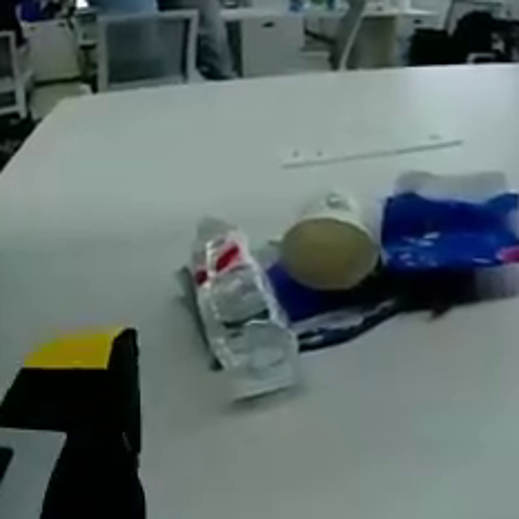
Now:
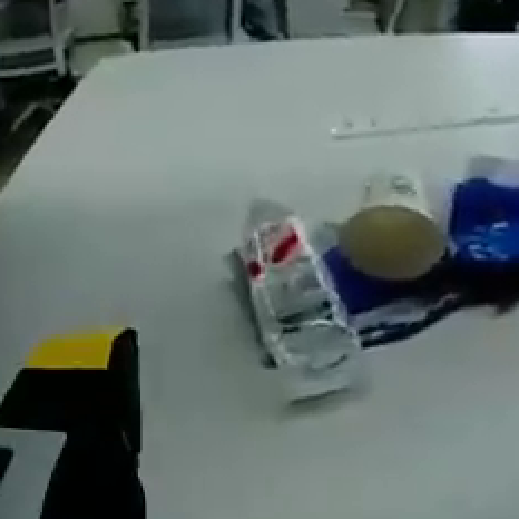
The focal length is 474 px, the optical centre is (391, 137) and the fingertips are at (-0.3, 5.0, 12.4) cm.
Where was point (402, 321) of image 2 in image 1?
[339, 327]
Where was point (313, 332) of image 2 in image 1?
[253, 332]
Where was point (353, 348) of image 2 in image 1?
[292, 349]
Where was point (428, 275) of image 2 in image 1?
[363, 283]
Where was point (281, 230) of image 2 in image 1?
[224, 243]
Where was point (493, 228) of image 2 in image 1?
[424, 238]
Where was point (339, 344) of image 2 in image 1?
[278, 343]
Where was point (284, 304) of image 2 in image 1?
[227, 309]
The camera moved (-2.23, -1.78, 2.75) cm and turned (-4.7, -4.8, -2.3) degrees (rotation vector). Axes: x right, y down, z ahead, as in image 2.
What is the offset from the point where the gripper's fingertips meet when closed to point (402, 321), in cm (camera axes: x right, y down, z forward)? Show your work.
Match in image 1: (339, 327)
Lens distortion: noticeable, but triangulation still works here
With the camera's turn undone = (339, 327) rotated by (4.7, 4.8, 2.3) degrees = (373, 281)
Disparity in y = 281 − 321 = -40 px
Pixels from centre = 281 − 137 = 144 px
Depth = (focal length × move down − pixels from centre × move ahead) / disparity = (474 × (-1.78) − 144 × 2.75) / (-40) = (-843.72 − 396) / (-40) = -1239.72 / (-40) = 31.0 cm
Right of the camera ≈ 0.7 cm
Down from the camera ≈ 12.7 cm
From the fingertips = (right, down, depth) − fingertips = (0.7, 12.7, 31.0) − (-0.3, 5.0, 12.4) = (1.0, 7.7, 18.6) cm
Between the fingers? no
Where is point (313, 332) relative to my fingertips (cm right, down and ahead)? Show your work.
Match in image 1: (253, 332)
Lens distortion: too large to triangulate
Depth ≈ 28.0 cm
Right of the camera ≈ -5.0 cm
Down from the camera ≈ 12.4 cm
From the fingertips = (right, down, depth) − fingertips = (-5.0, 12.4, 28.0) − (-0.3, 5.0, 12.4) = (-4.7, 7.4, 15.6) cm
Between the fingers? no
